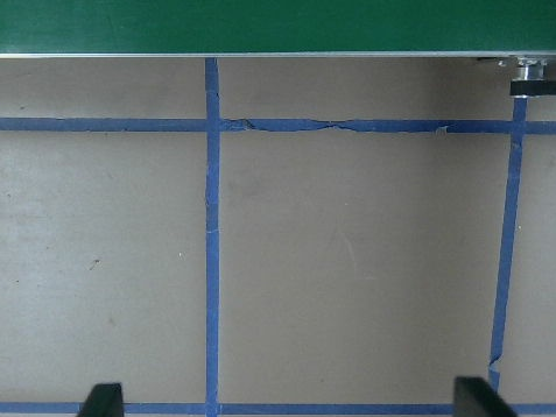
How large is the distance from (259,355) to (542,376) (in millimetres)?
242

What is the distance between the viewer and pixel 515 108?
430 millimetres

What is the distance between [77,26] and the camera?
32.8 cm

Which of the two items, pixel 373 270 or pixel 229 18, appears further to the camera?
pixel 373 270

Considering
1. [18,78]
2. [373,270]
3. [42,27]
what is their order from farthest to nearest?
[373,270], [18,78], [42,27]

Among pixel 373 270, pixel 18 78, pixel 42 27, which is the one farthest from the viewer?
pixel 373 270

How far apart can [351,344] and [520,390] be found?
0.500 feet

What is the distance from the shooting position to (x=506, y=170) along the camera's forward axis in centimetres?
44.0

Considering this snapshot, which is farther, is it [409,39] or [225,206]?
[225,206]

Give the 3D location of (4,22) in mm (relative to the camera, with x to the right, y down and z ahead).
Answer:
(-170, -116, 325)

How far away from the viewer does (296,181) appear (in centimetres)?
43.0

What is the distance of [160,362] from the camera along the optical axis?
45.3cm

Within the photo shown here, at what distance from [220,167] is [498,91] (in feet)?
0.729

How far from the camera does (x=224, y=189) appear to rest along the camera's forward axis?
428 mm

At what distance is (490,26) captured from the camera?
1.130ft

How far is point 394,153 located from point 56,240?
0.278 meters

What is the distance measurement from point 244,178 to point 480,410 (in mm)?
313

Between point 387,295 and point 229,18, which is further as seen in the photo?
point 387,295

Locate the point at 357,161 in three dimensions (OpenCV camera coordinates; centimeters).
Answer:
(6.2, -3.7, 43.0)

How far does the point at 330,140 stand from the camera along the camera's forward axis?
426mm

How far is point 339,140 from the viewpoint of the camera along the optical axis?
0.426m

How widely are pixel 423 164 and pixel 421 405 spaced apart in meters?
0.207

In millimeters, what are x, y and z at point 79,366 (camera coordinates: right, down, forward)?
(-166, 133, 449)
